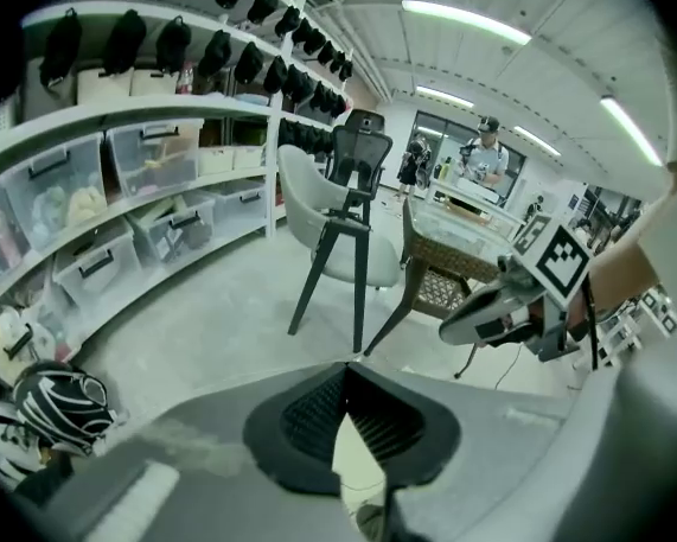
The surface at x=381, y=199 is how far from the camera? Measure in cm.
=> 338 cm.
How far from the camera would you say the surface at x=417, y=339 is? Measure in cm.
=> 98 cm.
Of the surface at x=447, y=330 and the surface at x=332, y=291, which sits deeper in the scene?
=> The surface at x=332, y=291.
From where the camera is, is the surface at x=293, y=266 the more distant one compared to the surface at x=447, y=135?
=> No.
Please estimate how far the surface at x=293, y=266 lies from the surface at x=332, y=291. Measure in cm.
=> 36 cm.
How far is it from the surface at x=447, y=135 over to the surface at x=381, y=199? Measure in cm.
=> 271 cm.
